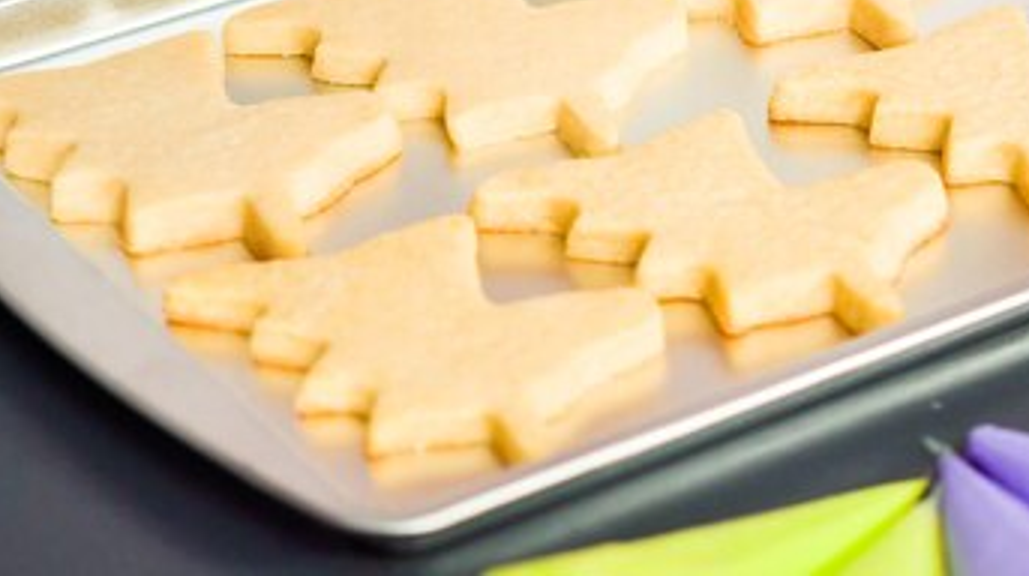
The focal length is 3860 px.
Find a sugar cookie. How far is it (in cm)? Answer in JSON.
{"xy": [427, 337], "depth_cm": 78.3}
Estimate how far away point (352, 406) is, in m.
0.773
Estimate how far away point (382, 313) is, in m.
0.791
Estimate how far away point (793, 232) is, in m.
0.812
